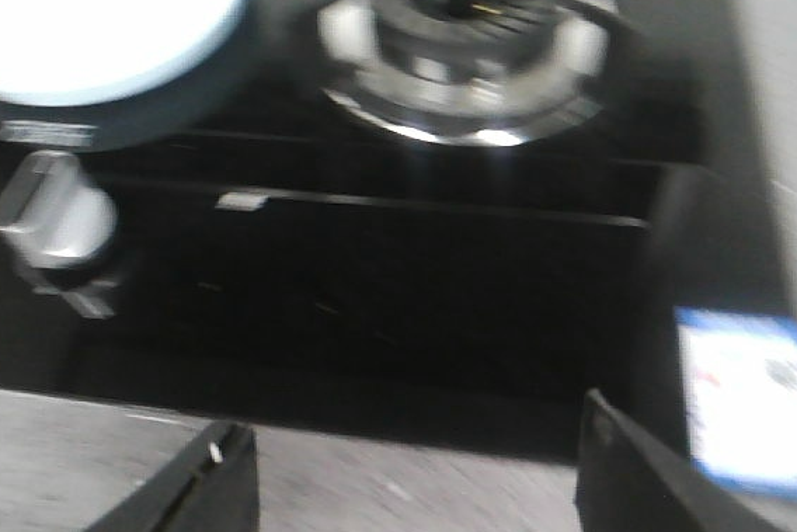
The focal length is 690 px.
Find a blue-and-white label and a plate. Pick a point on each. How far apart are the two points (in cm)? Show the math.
Blue-and-white label: at (757, 399), depth ~ 26.6 cm
Plate: at (84, 14), depth ~ 41.4 cm
Difference in the image plane ~ 38.1 cm
Depth difference = 41.4 - 26.6 = 14.8 cm
Distance = sqrt(difference in the image plane**2 + depth difference**2) = sqrt(38.1**2 + 14.8**2) = 40.9 cm
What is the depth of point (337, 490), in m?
0.264
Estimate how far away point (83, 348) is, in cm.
29.9
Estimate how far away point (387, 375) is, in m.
0.282
